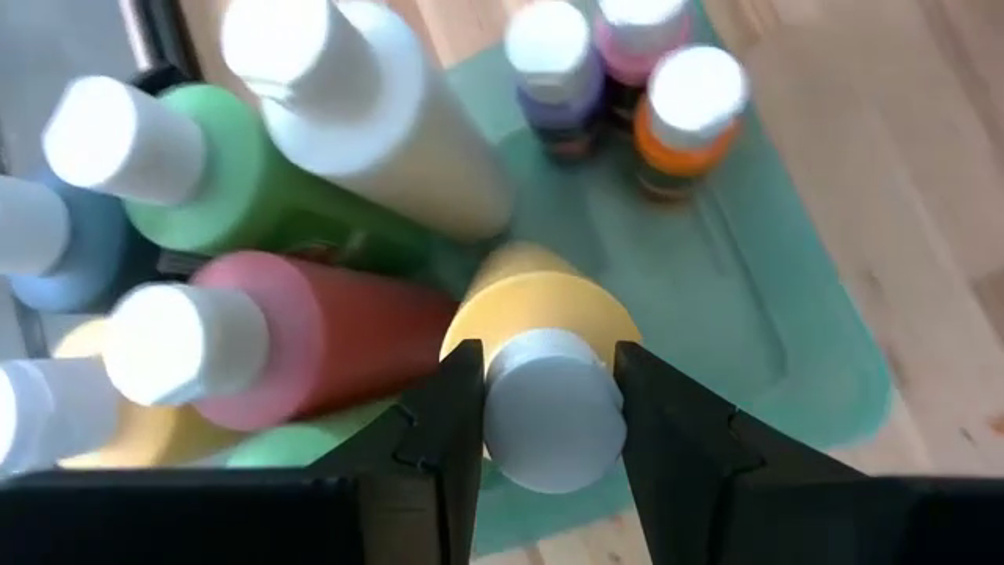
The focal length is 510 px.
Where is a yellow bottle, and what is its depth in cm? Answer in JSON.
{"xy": [562, 446], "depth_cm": 9.3}
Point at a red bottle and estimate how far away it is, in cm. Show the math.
Pixel: (276, 342)
Endpoints: (259, 429), (294, 260)
Size in pixels = √((294 - 259)² + (429 - 260)²) = 173 px
Actual size ≈ 4.6 cm
Distance = focal length · actual size / size in pixels = 510 · 4.6 / 173 = 13.6 cm
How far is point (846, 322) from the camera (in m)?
0.230
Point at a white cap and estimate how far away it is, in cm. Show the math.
Pixel: (123, 148)
Endpoints: (111, 194), (140, 91)
Size in pixels = √((140 - 111)² + (194 - 91)²) = 107 px
Actual size ≈ 2.6 cm
Distance = focal length · actual size / size in pixels = 510 · 2.6 / 107 = 12.4 cm
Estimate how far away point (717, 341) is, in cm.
24.3
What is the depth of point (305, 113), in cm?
12.3
